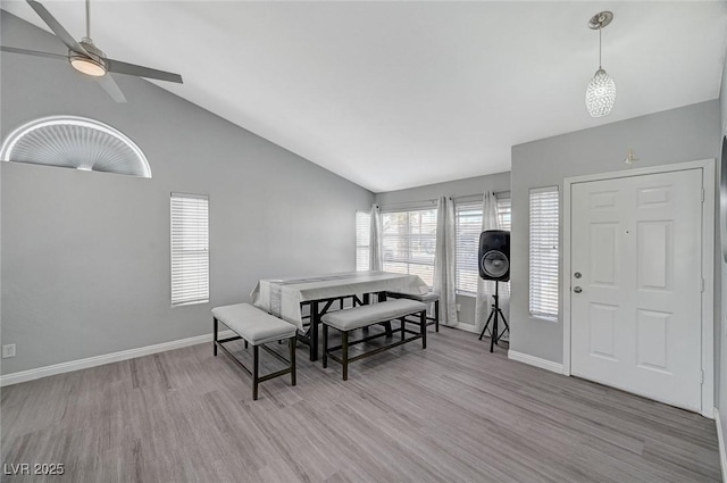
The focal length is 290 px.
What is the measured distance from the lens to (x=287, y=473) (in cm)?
176

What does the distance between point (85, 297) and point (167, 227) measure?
1.08 m

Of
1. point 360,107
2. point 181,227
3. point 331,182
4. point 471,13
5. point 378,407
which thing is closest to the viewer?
point 471,13

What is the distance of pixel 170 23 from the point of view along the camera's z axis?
8.13ft

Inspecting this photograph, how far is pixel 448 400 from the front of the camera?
2541mm

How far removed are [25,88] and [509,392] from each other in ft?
18.2

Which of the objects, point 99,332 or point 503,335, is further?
point 503,335

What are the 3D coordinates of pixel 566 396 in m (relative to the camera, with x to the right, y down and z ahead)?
(1.83, 1.40, 2.60)

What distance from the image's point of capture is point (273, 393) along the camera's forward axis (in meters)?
2.66

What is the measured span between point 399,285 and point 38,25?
4.96 meters

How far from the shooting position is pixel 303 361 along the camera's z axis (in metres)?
3.36

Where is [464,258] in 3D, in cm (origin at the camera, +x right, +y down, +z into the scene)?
(159, 27, 456)

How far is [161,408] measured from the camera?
242 cm

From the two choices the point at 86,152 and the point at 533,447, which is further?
the point at 86,152

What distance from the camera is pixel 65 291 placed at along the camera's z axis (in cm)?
305

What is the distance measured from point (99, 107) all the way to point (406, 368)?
4.47 m

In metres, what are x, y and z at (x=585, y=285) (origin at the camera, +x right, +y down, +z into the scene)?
(2.22, 0.44, 2.87)

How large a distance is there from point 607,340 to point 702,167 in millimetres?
1644

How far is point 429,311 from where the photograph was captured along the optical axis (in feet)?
16.4

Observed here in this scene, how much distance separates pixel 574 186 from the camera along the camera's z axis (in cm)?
291

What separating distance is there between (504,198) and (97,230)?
5052 millimetres

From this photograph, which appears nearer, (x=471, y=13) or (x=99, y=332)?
(x=471, y=13)

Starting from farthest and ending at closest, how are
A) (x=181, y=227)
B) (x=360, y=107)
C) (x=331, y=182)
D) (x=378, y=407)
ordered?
(x=331, y=182), (x=181, y=227), (x=360, y=107), (x=378, y=407)
